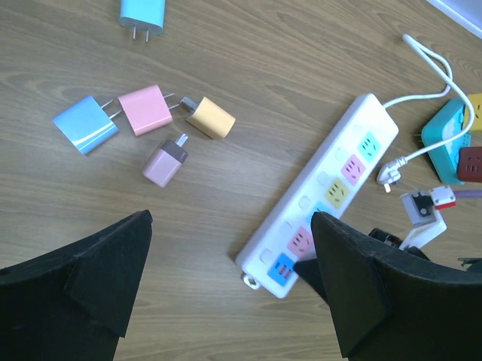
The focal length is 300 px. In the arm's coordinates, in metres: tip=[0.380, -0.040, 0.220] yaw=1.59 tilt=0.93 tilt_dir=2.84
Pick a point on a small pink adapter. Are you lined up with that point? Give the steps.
Small pink adapter: pixel (163, 165)
Where the gripper would land, going straight down: (167, 195)
Offset right in the picture ≈ -0.011 m
Offset up in the picture ≈ 0.033 m
Picture right, in the arm's axes = (cos(yaw), sin(yaw)) = (cos(1.59), sin(1.59)) = (-0.019, 1.000)
Picture up, in the arm's axes = (-sin(yaw), cos(yaw)) = (-1.000, -0.019)
Move = offset right · picture right + offset up · picture up = -0.011 · (-0.019, 1.000) + 0.033 · (-1.000, -0.019) = (-0.033, -0.012) m
New position = tip + move = (0.380, -0.040) + (-0.033, -0.012) = (0.347, -0.052) m
Distance to move = √((-0.033)² + (-0.012)²) = 0.035 m
Lined up (within 0.02 m)? 0.035 ≥ 0.02, so no
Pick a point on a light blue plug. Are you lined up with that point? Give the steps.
Light blue plug: pixel (143, 15)
Where the gripper would land, going straight down: (167, 195)
Offset right in the picture ≈ -0.029 m
Offset up in the picture ≈ 0.182 m
Picture right, in the arm's axes = (cos(yaw), sin(yaw)) = (cos(1.59), sin(1.59)) = (-0.019, 1.000)
Picture up, in the arm's axes = (-sin(yaw), cos(yaw)) = (-1.000, -0.019)
Move = offset right · picture right + offset up · picture up = -0.029 · (-0.019, 1.000) + 0.182 · (-1.000, -0.019) = (-0.181, -0.032) m
New position = tip + move = (0.380, -0.040) + (-0.181, -0.032) = (0.199, -0.072) m
Distance to move = √((-0.181)² + (-0.032)²) = 0.184 m
Lined up (within 0.02 m)? 0.184 ≥ 0.02, so no
